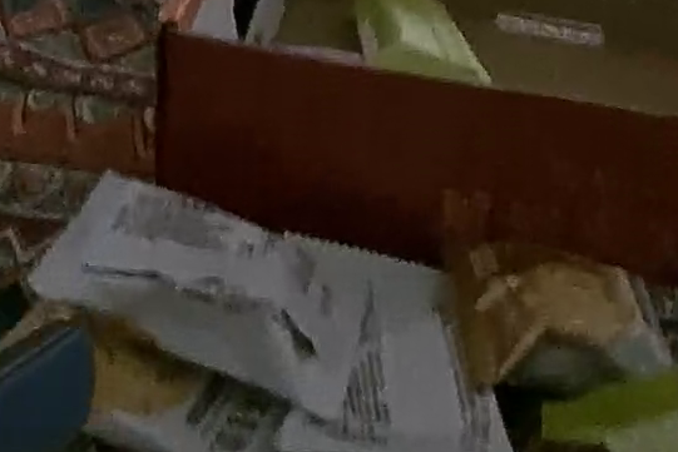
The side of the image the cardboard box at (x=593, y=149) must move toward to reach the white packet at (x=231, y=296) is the left.
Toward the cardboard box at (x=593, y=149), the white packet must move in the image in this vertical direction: up.
